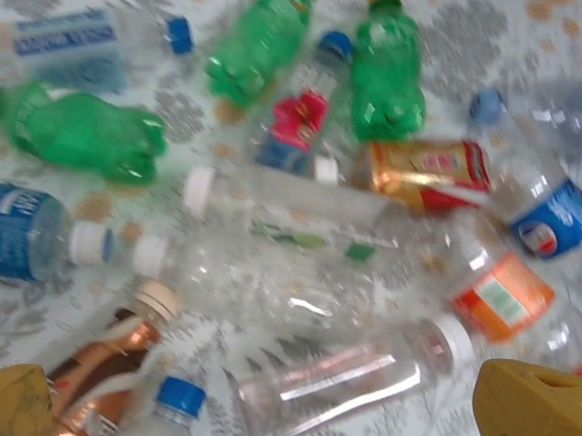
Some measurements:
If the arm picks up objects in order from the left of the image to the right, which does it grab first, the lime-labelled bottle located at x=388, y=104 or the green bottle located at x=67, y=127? the green bottle
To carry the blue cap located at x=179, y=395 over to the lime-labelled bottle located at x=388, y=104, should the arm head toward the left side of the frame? no
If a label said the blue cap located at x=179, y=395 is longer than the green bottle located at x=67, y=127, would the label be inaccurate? yes
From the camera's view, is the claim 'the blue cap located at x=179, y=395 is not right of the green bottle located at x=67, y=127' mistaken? yes
